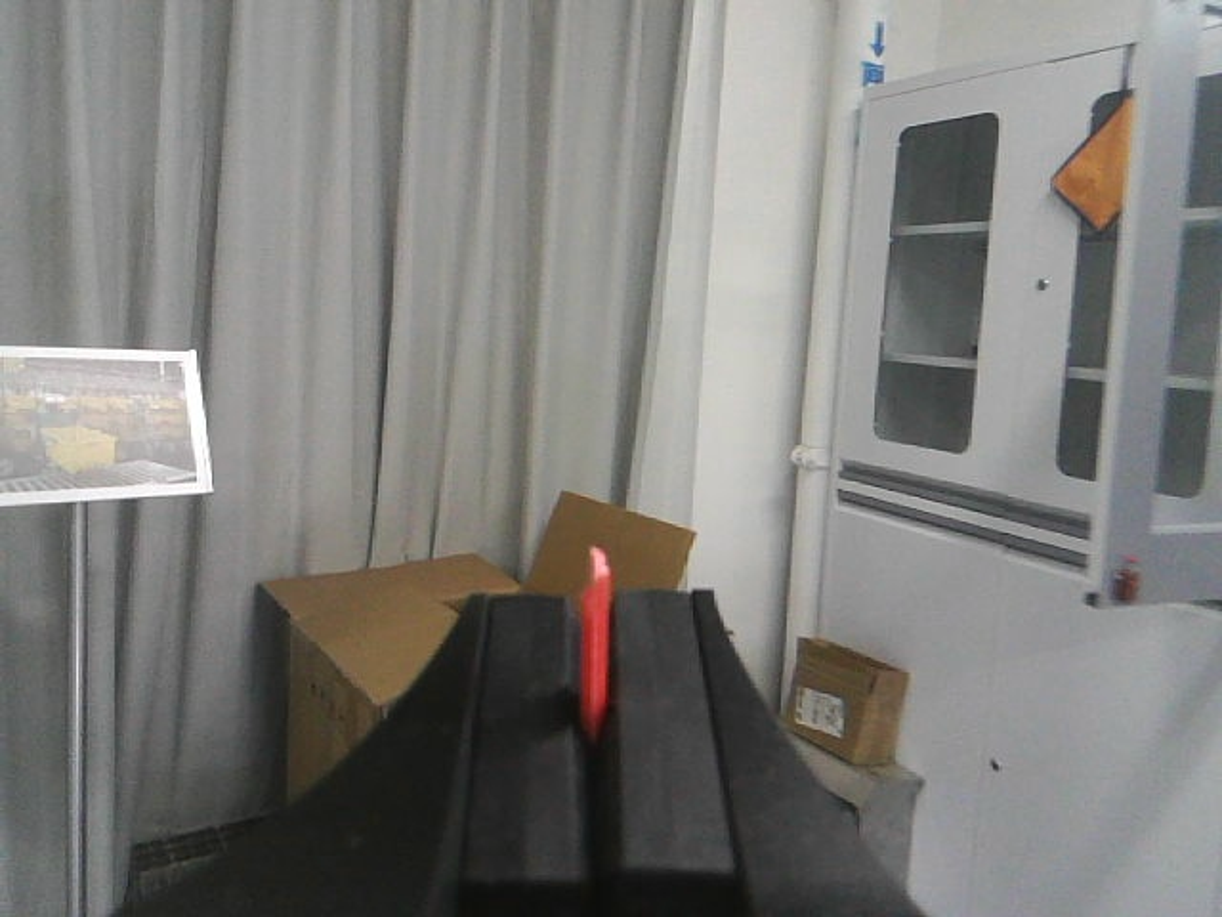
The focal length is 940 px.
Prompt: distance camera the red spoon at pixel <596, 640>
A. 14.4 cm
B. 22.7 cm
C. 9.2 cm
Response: C

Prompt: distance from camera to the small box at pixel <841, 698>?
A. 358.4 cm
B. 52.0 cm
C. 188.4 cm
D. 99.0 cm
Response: C

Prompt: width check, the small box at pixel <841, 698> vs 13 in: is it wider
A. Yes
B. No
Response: B

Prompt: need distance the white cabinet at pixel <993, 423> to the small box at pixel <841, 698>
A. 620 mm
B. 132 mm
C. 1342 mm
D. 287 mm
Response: A

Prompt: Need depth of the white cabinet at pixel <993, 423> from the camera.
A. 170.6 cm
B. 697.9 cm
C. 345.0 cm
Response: A

